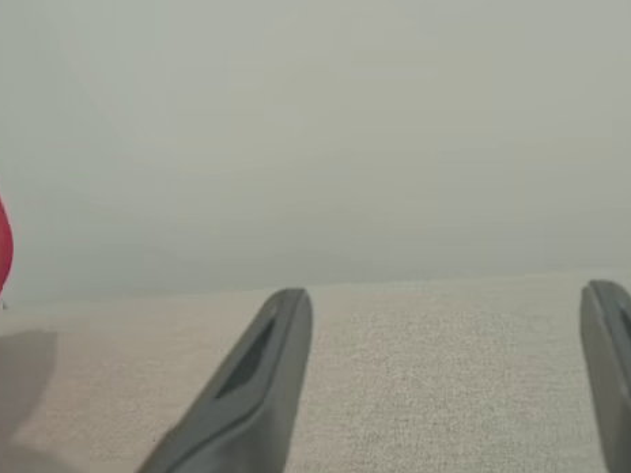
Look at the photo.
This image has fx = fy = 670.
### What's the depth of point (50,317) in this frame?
The camera is 22.6 inches from point (50,317).

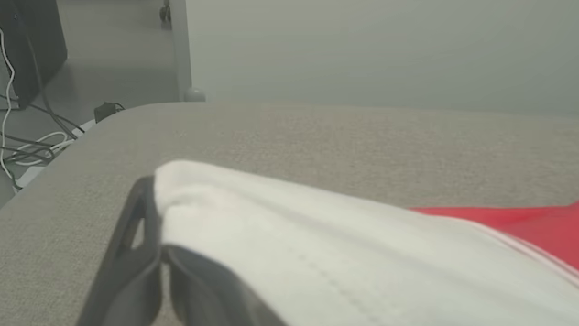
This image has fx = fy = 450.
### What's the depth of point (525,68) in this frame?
The camera is 28.3 inches from point (525,68).

